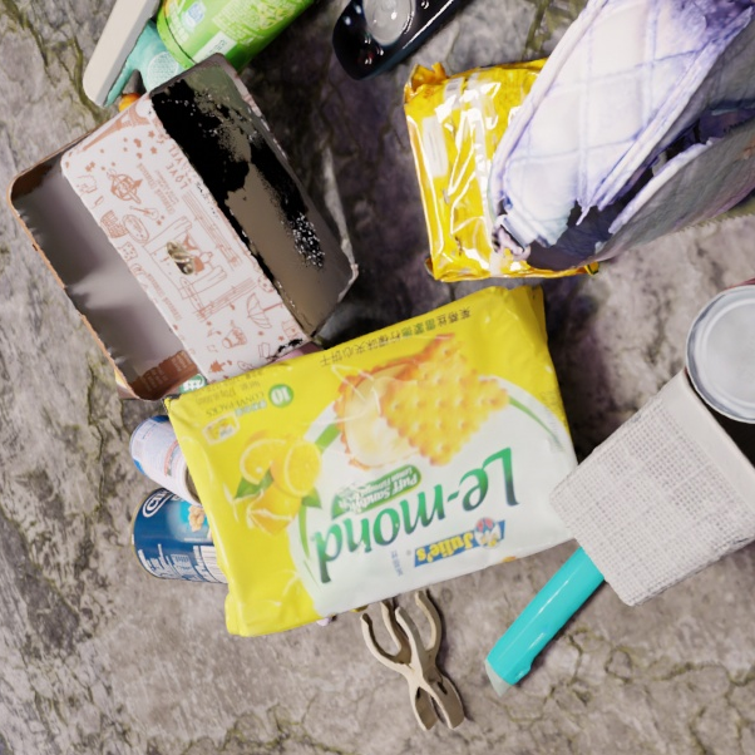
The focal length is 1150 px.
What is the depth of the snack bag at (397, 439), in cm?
69.7
